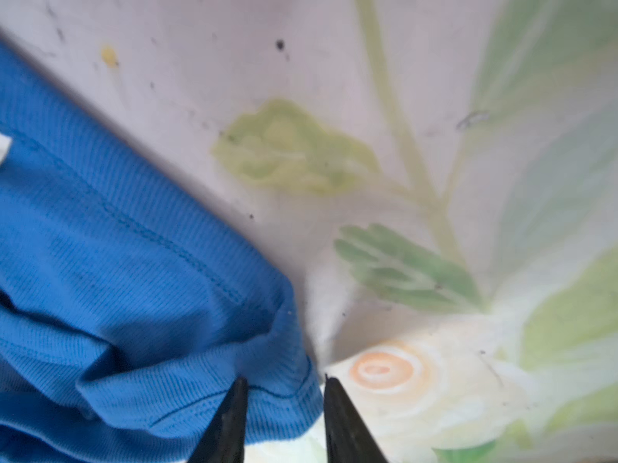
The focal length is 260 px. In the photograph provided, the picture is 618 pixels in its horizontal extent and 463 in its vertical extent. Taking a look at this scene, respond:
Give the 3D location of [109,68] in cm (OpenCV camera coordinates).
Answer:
(-5.0, -3.9, 6.3)

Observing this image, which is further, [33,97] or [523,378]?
[523,378]

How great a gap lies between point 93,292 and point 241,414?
0.072 m

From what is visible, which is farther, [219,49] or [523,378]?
[523,378]

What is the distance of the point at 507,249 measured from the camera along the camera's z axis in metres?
0.074

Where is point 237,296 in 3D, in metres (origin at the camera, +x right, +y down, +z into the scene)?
(-0.024, 0.020, 0.083)

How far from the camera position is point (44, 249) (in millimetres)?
86

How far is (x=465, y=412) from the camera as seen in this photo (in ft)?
0.343

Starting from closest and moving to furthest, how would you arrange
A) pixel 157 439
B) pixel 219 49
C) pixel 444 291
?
pixel 219 49 → pixel 444 291 → pixel 157 439

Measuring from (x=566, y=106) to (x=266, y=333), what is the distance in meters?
0.091

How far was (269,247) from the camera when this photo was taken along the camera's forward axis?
0.081m

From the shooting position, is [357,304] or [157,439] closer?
[357,304]

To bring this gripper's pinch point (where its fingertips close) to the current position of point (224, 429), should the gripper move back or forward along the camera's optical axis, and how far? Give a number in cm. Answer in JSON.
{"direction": "back", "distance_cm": 2.9}

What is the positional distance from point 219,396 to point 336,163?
0.092 meters

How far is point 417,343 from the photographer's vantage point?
0.092m

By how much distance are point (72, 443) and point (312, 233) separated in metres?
0.153

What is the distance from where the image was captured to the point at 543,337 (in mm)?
85

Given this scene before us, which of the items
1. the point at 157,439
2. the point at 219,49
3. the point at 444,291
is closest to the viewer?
the point at 219,49

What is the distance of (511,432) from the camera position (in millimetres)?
107

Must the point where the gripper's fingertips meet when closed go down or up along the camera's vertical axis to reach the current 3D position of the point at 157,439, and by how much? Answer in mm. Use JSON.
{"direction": "down", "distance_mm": 39}

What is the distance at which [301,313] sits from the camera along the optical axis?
0.092m

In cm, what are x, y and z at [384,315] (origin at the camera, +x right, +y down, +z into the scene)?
(2.5, 2.6, 8.8)

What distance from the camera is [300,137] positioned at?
66 mm

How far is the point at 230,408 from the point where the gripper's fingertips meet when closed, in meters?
0.026

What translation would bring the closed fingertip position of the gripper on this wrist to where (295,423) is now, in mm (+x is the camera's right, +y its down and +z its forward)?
(4, 15, 5)

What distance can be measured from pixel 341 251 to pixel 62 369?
0.474 feet
